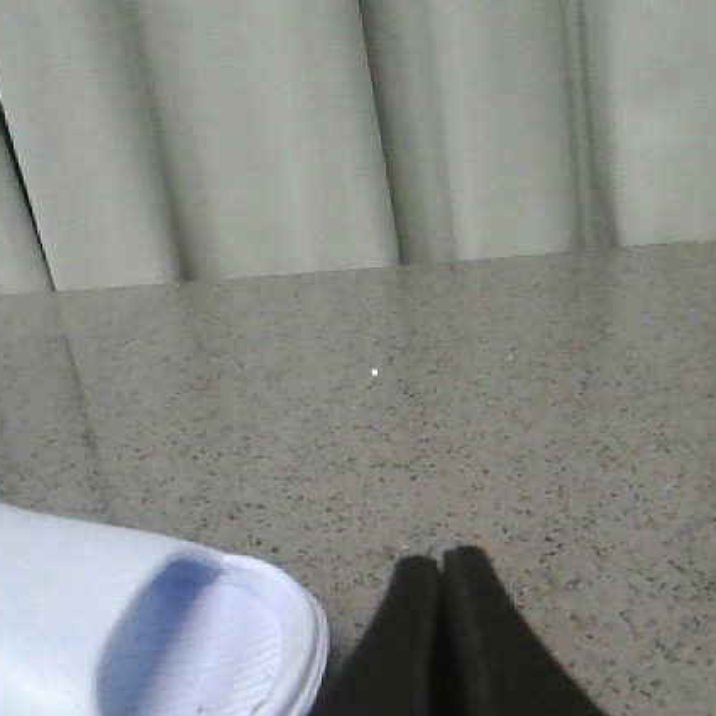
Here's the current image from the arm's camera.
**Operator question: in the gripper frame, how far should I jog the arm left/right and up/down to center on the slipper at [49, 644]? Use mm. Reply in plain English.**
To line the gripper up with the slipper at [49, 644] in its own frame, it should move 93 millimeters to the left and 55 millimeters down.

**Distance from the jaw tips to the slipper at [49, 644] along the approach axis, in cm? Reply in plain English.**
The approach depth from the fingertips to the slipper at [49, 644] is about 6.7 centimeters.

